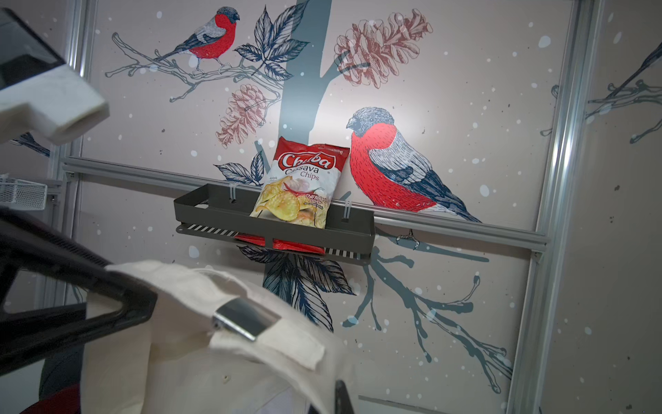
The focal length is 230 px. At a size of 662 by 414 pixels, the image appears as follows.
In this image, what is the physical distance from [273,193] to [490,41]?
0.61 metres

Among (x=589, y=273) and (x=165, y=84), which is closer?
(x=589, y=273)

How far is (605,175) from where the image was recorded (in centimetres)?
44.4

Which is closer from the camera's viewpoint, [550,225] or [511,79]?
[550,225]

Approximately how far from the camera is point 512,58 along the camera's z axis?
553 millimetres

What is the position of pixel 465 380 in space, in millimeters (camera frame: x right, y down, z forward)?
(338, 415, 589)

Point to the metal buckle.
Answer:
(243, 319)

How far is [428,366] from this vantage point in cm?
59.7

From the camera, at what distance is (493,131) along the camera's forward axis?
563mm

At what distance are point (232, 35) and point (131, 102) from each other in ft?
1.05

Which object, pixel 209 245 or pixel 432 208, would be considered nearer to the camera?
pixel 432 208

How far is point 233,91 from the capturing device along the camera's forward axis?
0.61 meters

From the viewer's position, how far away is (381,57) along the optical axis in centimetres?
58.5

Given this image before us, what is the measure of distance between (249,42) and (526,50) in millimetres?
679

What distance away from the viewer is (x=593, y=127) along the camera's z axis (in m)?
0.48

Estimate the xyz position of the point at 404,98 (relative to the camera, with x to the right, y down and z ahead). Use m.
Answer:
(0.181, -0.249, 0.584)

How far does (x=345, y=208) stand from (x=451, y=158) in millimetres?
291

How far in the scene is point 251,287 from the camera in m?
0.13
